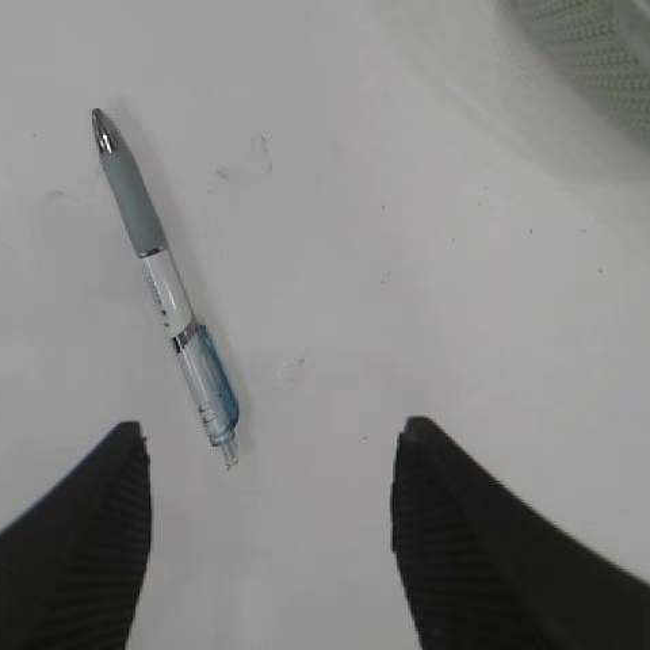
For the grey-blue pen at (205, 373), what's the left/right correction for the gripper?
2.3 cm to the left
how far ahead of the gripper tips is the grey-blue pen along its axis
13.0 cm
